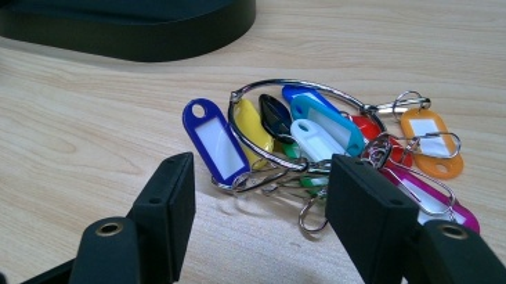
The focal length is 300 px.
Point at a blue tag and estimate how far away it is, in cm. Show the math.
Pixel: (216, 143)
Edges: (198, 150), (230, 132)
Size in the image = √((230 - 198)² + (150 - 132)²) = 37 px
Actual size ≈ 1.9 cm
Distance = focal length × actual size / size in the image = 300 × 1.9 / 37 = 15.4 cm
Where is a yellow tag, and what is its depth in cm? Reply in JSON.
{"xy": [249, 121], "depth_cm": 15.8}
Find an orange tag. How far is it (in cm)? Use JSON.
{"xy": [422, 122], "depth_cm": 16.5}
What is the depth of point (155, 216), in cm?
7.1
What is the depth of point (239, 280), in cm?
12.2
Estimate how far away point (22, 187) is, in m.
0.163
